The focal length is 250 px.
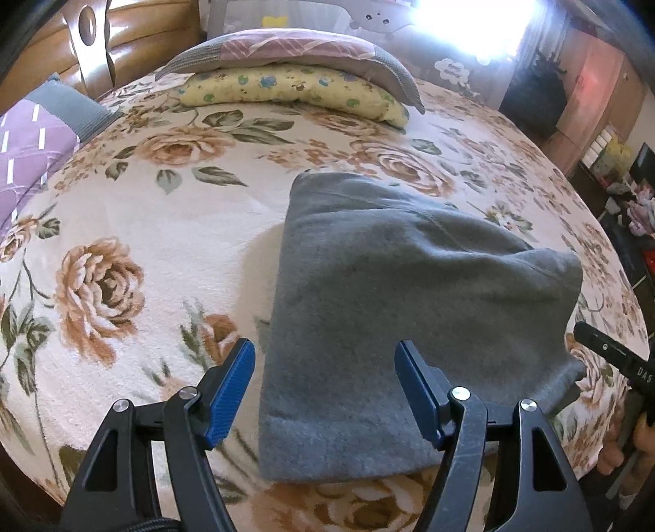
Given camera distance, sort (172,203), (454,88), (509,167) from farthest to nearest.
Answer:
(454,88)
(509,167)
(172,203)

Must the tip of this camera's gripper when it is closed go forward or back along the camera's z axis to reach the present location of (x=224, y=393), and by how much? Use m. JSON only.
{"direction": "back", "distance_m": 0.054}

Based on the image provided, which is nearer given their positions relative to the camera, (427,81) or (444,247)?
(444,247)

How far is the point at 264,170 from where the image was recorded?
30.3 centimetres

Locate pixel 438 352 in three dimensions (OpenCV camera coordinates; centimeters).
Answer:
(7.2, 4.8, 14.3)

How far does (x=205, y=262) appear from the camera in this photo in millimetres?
209

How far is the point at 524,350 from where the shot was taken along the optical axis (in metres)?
0.14

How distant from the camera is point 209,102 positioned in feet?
1.31

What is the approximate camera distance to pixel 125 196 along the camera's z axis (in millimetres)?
243

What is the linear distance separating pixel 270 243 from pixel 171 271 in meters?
0.10

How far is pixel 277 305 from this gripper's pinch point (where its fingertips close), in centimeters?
4.2

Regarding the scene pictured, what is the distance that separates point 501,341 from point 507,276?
5.2 cm

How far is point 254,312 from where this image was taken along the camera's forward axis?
0.19m

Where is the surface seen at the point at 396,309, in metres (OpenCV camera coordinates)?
(0.045, 0.021, 0.153)

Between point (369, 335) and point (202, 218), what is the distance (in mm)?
205

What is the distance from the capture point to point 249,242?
0.23 metres

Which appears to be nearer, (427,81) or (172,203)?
(172,203)

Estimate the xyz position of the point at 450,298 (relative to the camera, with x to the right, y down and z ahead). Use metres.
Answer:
(0.086, 0.015, 0.156)

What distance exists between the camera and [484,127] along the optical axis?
0.69 meters

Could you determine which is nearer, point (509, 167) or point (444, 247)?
point (444, 247)

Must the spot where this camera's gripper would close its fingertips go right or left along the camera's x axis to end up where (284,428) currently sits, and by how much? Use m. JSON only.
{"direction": "left", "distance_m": 0.021}

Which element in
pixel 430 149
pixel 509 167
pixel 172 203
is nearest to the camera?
pixel 172 203

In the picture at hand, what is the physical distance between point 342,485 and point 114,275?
261 mm

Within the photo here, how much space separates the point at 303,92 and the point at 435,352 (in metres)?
0.49

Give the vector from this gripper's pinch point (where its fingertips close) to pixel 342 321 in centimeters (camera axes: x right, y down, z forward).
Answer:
(1.1, -0.8, 1.8)

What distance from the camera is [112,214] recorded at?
22.3cm

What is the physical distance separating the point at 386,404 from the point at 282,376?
0.197ft
